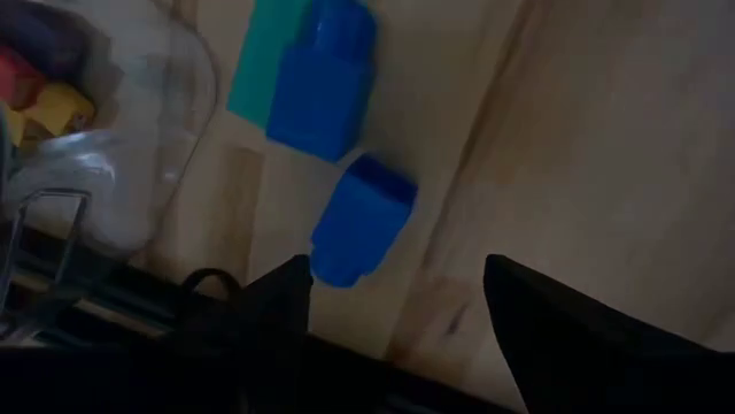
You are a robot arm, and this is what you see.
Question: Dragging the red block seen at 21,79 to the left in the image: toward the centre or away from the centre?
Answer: Away from the centre

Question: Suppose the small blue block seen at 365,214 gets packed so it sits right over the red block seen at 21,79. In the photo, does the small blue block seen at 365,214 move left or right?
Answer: Left

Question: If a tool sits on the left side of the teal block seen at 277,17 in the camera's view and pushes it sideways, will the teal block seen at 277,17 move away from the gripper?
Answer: No

